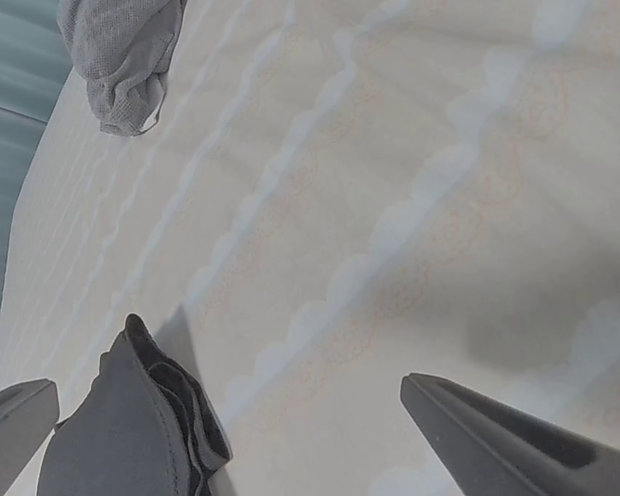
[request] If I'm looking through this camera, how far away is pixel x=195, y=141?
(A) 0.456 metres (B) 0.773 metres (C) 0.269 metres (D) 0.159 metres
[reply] C
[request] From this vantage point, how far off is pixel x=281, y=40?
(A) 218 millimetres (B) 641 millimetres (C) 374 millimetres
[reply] A
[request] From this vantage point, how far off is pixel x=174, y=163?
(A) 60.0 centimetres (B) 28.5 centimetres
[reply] B
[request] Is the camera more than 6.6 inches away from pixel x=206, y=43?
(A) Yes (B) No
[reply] A
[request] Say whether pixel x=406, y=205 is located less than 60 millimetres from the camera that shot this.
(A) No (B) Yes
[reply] A
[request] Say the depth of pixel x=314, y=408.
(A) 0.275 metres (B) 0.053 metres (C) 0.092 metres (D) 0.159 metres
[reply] D
